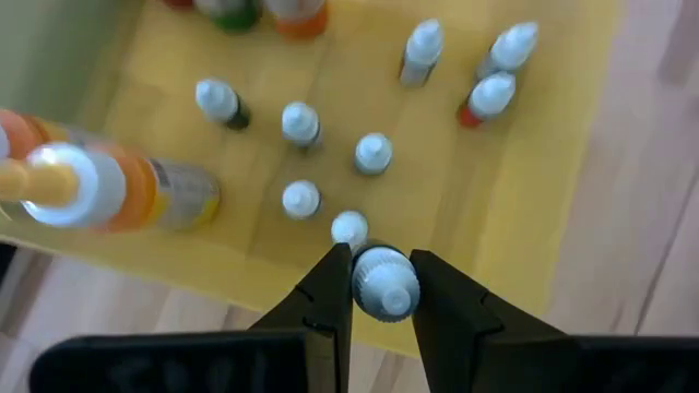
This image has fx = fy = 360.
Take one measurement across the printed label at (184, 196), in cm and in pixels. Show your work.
True size ≈ 3.3 cm
Endpoints: (184, 165), (184, 228)
Apparent size = 228 − 165 = 63 px
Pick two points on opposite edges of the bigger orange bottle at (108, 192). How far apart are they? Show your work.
True size ≈ 3.1 cm
Endpoints: (107, 230), (111, 147)
Apparent size = √((111 − 107)² + (230 − 147)²) = 83 px
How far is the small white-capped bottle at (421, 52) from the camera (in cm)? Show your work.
True size ≈ 1.7 cm
Endpoints: (406, 47), (438, 58)
Apparent size = √((438 − 406)² + (58 − 47)²) = 34 px
Depth = focal length × true size / apparent size = 360 × 1.7 / 34 = 18.0 cm
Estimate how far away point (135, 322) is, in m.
0.210
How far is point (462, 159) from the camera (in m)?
0.209
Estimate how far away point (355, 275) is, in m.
0.089
